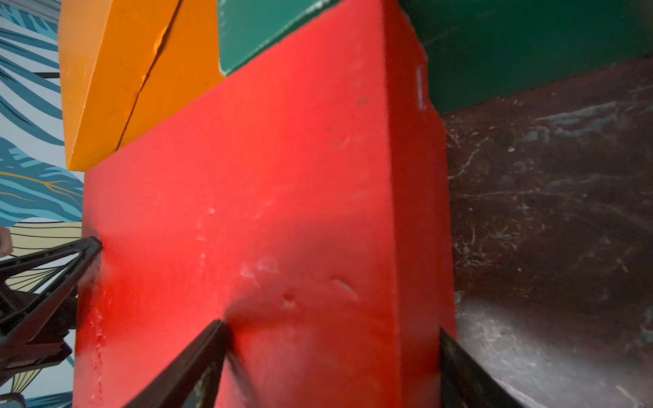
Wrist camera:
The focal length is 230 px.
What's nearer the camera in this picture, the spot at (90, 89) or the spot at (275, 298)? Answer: The spot at (275, 298)
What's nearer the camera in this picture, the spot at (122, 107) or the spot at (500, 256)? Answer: The spot at (500, 256)
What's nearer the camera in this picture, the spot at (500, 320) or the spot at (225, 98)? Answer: The spot at (225, 98)
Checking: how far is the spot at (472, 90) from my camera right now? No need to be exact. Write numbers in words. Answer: Twelve centimetres
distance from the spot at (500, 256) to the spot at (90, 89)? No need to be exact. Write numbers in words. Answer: Thirty-eight centimetres
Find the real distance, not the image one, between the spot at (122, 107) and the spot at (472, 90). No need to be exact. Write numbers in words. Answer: Thirty-four centimetres
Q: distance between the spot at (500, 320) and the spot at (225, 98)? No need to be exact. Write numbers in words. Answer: Eighteen centimetres
